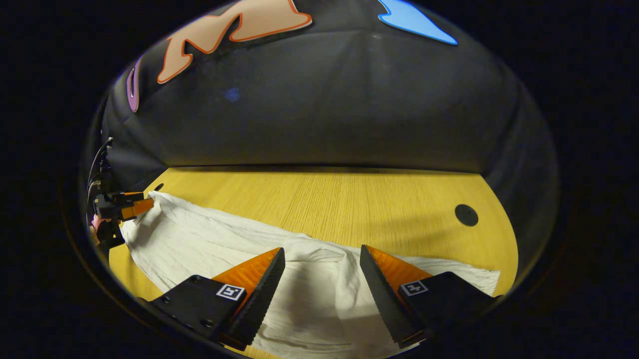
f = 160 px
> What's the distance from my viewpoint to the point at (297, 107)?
0.243 metres
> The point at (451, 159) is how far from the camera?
0.254 metres
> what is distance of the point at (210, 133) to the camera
0.295 metres
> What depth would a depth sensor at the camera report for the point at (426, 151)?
0.256 metres
